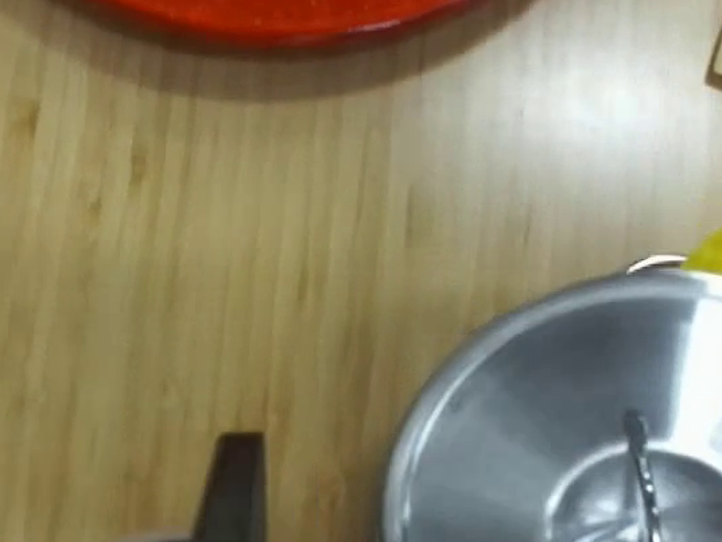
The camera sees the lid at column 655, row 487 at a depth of 22.1 cm.
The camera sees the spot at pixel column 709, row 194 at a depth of 32.2 cm.
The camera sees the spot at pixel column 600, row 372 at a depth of 22.0 cm.
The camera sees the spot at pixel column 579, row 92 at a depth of 32.9 cm.
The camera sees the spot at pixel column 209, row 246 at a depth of 31.7 cm.
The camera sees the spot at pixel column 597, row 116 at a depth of 32.7 cm.
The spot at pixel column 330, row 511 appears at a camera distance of 30.0 cm.
